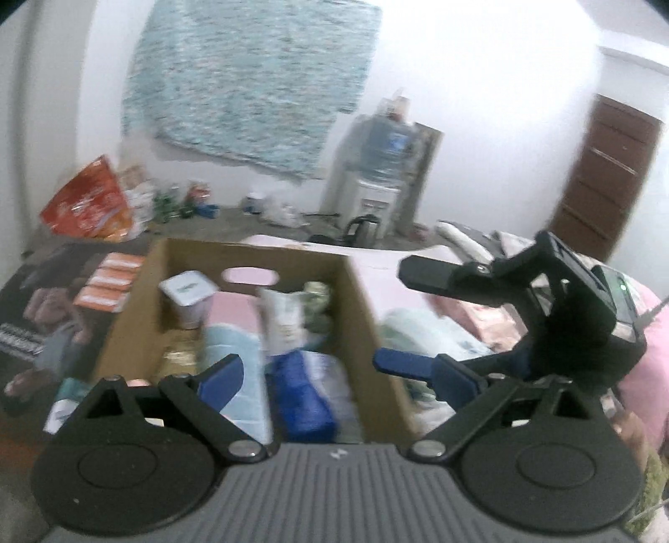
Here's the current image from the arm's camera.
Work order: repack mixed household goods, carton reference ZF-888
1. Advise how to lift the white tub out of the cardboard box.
Grip its sides gently, keep upright
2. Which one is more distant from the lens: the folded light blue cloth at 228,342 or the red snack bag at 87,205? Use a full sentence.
Of the pair the folded light blue cloth at 228,342 and the red snack bag at 87,205, the one farther out is the red snack bag.
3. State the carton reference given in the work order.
The carton reference is ZF-888.
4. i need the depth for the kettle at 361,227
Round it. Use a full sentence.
The distance between the camera and the kettle at 361,227 comes out to 169 centimetres.
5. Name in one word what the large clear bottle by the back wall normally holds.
Water
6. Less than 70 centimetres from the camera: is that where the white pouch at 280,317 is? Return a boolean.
True
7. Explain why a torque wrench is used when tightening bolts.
It lets the user tighten a bolt to a set torque so that it is neither too loose nor too tight.
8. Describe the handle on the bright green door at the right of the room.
The door is brown rather than bright green, and a pale horizontal bar is visible on it.
